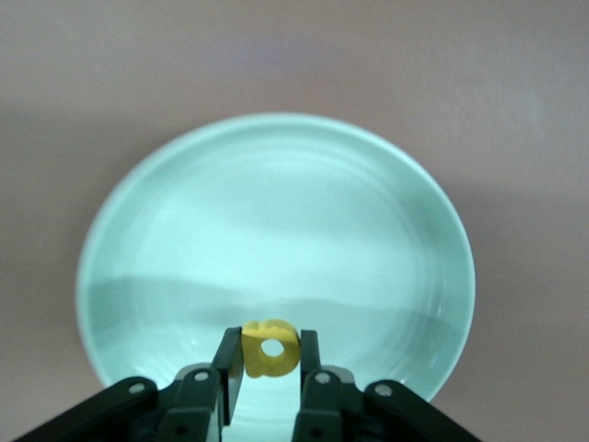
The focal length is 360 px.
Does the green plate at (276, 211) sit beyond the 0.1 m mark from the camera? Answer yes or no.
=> Yes.
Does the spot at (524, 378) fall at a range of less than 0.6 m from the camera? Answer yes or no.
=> Yes.
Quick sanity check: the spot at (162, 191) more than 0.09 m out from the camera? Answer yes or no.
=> Yes.
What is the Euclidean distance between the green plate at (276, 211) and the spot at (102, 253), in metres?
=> About 0.086 m.
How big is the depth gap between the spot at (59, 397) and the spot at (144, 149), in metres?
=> About 0.036 m.
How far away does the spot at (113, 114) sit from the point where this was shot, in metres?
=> About 0.171 m.
